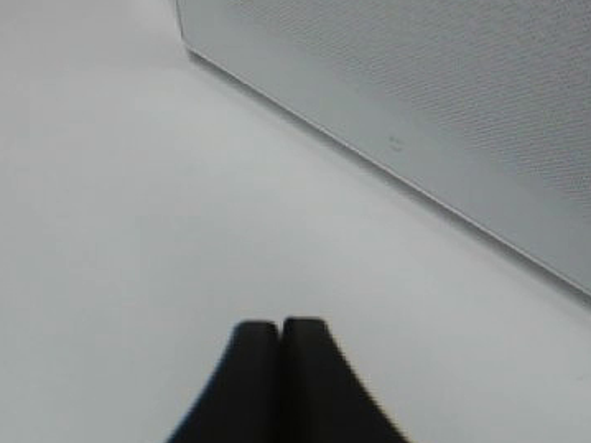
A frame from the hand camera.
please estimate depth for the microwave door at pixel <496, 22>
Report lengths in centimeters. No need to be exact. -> It's about 34 centimeters away.
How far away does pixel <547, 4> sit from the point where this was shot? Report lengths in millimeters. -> Roughly 317 millimeters from the viewpoint.
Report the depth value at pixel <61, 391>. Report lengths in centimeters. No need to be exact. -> About 40 centimeters from the camera.
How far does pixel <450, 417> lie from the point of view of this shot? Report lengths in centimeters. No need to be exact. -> Depth: 38 centimeters.
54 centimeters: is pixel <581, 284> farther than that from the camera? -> No
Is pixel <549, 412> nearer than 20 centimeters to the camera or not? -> No
